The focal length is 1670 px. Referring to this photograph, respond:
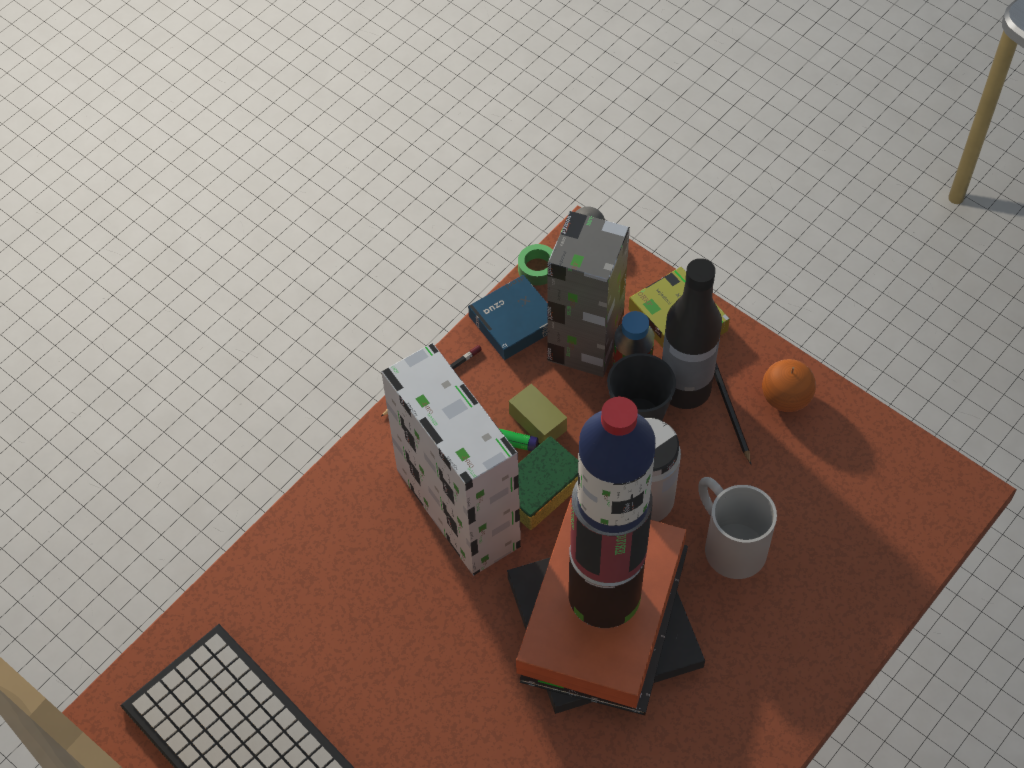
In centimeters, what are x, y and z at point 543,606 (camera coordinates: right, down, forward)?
(3.2, 22.7, 171.0)

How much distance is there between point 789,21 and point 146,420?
4.768ft

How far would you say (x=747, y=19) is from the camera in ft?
10.683

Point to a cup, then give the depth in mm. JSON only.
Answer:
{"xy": [643, 383], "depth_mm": 1888}

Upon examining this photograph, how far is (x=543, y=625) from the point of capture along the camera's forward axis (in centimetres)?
169.9

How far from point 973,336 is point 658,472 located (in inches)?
51.73

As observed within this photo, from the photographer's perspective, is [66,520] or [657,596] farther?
[66,520]

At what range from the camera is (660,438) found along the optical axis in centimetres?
174.4

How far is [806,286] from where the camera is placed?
2.926m

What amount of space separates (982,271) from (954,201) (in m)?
0.153

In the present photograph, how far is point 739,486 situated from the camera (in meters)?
1.752

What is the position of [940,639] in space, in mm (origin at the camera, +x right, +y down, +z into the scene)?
(660, 394, 2578)

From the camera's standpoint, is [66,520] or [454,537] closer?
[454,537]

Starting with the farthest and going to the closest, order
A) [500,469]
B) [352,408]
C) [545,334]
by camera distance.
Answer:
[352,408]
[545,334]
[500,469]

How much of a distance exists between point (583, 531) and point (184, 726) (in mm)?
487

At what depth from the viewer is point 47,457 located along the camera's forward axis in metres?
2.775

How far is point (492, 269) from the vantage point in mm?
2957

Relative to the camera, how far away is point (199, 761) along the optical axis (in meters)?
1.682
